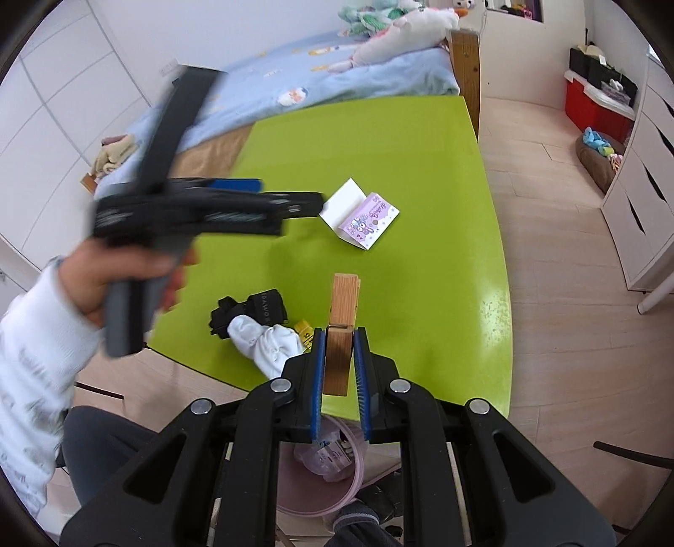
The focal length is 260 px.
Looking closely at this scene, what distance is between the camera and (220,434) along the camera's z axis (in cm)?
6.4

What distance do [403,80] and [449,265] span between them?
1.536 ft

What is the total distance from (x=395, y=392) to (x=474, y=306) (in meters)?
0.184

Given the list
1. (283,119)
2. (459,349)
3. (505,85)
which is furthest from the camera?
(505,85)

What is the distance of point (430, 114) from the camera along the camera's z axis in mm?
394

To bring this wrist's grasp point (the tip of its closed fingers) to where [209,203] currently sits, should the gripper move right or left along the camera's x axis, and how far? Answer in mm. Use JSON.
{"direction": "left", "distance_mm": 68}

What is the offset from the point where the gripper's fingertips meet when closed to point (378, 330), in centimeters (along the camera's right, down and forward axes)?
(3.7, 1.6, 10.6)

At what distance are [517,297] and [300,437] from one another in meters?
0.689

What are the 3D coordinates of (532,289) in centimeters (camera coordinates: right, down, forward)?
(52.5, 4.5, 55.2)

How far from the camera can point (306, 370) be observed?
0.093 m

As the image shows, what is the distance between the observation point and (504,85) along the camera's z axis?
3.194ft

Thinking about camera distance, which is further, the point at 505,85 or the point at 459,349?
the point at 505,85

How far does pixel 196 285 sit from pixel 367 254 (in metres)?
0.242

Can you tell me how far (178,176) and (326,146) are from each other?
2.411ft

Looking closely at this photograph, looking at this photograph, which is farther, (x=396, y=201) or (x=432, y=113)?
(x=432, y=113)

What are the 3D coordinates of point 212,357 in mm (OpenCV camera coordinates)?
(-143, 98, 264)

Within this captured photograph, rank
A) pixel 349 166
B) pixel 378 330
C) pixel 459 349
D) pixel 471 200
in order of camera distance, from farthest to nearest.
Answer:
1. pixel 349 166
2. pixel 471 200
3. pixel 378 330
4. pixel 459 349

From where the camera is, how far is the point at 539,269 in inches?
22.43

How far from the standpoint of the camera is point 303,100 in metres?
0.530

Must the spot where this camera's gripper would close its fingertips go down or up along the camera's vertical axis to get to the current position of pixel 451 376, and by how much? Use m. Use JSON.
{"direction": "down", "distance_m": 0.053}

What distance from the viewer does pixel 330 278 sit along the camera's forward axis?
277 mm

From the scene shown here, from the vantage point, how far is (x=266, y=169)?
42.8 centimetres

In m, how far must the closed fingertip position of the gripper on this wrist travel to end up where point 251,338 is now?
0.126

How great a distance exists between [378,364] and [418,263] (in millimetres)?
182

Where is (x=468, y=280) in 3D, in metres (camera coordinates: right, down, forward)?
(0.131, 0.008, 0.236)

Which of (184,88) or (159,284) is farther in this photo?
(159,284)

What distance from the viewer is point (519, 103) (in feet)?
3.276
